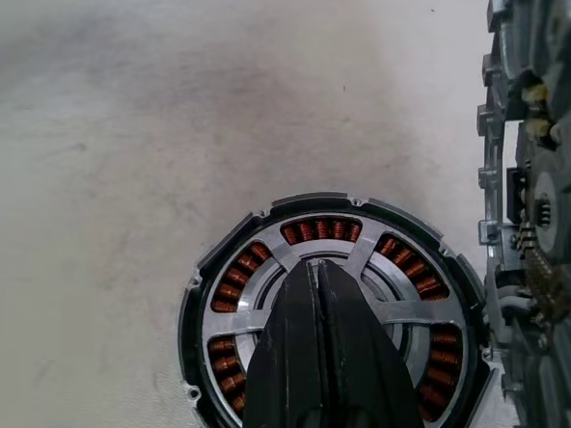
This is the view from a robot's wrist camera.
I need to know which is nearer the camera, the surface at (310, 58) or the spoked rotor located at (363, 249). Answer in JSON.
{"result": "spoked rotor located at (363, 249)"}
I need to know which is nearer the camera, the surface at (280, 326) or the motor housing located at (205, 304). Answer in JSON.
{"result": "surface at (280, 326)"}
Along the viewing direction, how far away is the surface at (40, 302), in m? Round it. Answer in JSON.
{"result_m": 0.13}
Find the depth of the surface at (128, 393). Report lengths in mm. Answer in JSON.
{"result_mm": 115}
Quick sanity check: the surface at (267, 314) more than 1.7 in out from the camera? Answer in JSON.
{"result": true}
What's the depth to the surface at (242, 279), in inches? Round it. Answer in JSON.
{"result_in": 4}
